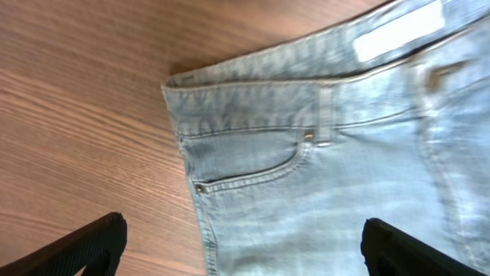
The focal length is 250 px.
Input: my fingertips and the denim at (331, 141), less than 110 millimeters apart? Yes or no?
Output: No.
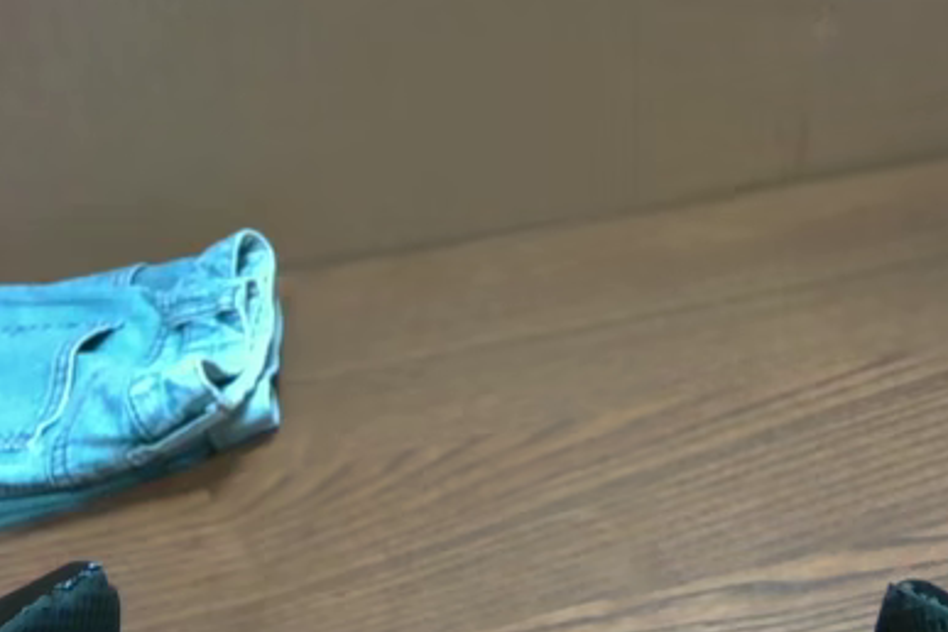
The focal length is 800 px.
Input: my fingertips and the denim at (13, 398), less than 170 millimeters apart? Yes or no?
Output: No.
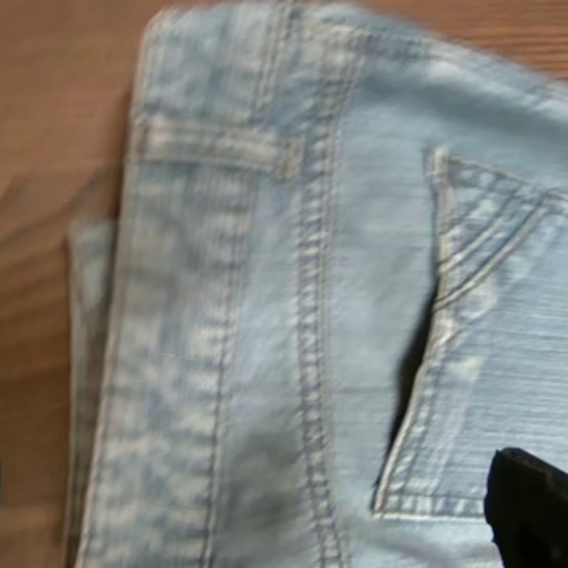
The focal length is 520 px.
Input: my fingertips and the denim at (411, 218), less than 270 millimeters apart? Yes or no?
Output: Yes.
